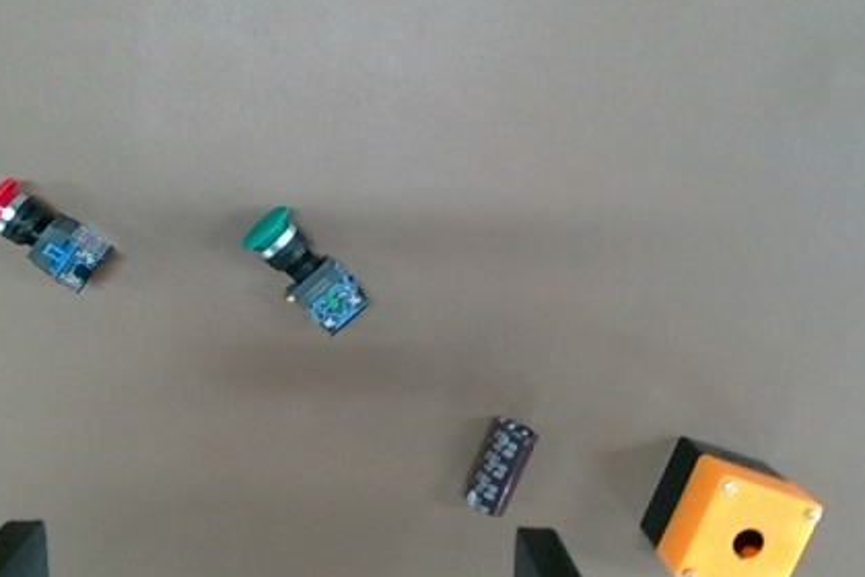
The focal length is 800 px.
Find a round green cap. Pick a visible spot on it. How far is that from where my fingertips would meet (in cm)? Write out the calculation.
Where the fingertips would meet: at (288, 547), depth ≈ 16.4 cm
Round green cap: at (274, 223), depth ≈ 50.5 cm
Ahead = object depth − fingertip depth = 50.5 − 16.4 = 34.1 cm
Right of the fingertips ≈ -3.1 cm
Down from the fingertips ≈ -8.1 cm
Distance = √(ahead² + right² + down²) = √(34.1² + (-3.1)² + (-8.1)²) = 35.2 cm
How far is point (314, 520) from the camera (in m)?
0.57
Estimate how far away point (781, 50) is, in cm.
51.3
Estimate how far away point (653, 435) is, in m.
0.56
